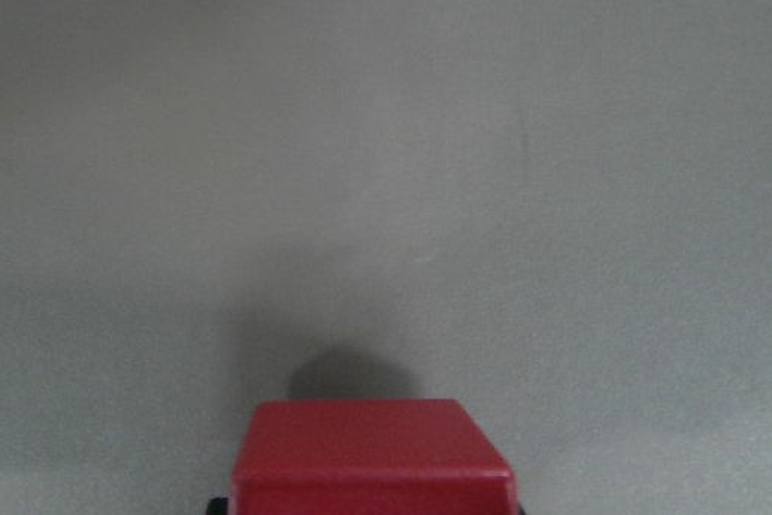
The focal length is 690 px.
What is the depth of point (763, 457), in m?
0.178
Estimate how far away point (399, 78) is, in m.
0.188
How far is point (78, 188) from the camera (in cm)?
18.4
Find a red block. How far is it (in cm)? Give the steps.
Position in the image: (317, 456)
Opposite edges: (239, 457), (502, 457)
Size in pixels = 502 - 239 = 263 px
Physical size ~ 4.8 cm
Distance from the camera = focal length * physical size / size in pixels = 690 * 4.8 / 263 = 12.6 cm
